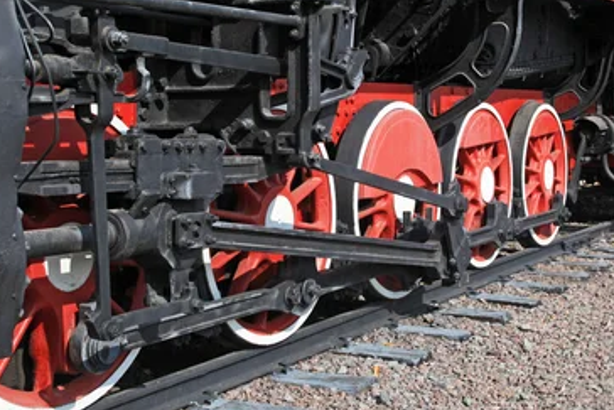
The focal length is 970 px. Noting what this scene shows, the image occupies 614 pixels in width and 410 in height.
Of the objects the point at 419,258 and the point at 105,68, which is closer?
the point at 105,68

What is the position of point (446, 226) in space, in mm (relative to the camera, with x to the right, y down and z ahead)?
(763, 119, 5355)

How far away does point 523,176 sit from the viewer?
7084 millimetres

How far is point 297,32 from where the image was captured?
12.8 ft

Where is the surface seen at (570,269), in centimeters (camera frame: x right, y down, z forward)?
(194, 47, 722)

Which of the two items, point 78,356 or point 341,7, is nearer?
point 78,356

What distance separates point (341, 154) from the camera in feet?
16.2

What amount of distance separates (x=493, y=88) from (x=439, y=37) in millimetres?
618

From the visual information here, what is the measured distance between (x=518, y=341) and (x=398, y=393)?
116 centimetres

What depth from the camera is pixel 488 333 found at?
518 centimetres

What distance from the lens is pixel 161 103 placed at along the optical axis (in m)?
3.94

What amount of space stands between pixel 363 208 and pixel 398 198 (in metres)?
0.27

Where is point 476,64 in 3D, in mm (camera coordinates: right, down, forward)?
(1124, -929, 6422)

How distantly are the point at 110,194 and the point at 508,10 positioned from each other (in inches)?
131

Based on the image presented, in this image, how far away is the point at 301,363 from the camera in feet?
14.8

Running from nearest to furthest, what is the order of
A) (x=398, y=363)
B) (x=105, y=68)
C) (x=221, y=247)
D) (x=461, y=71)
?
(x=105, y=68) → (x=221, y=247) → (x=398, y=363) → (x=461, y=71)

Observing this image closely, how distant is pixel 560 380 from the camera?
4328mm

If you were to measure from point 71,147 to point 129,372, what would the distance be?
1371 millimetres

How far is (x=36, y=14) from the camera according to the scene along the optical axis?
3090 mm

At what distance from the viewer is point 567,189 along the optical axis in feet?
27.4

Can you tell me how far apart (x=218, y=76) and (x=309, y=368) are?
139cm

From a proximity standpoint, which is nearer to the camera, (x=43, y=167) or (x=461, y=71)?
(x=43, y=167)

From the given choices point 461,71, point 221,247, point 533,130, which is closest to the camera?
point 221,247
